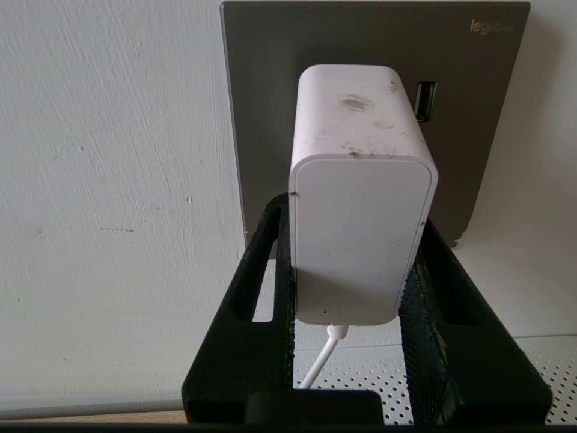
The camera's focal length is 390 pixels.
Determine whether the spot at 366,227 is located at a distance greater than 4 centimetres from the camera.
Yep.
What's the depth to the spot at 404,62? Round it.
12 centimetres.
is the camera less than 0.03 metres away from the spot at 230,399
Nope.
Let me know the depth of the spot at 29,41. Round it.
About 13 centimetres from the camera.
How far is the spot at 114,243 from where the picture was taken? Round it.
17 centimetres.
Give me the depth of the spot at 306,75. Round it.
11 centimetres, roughly.
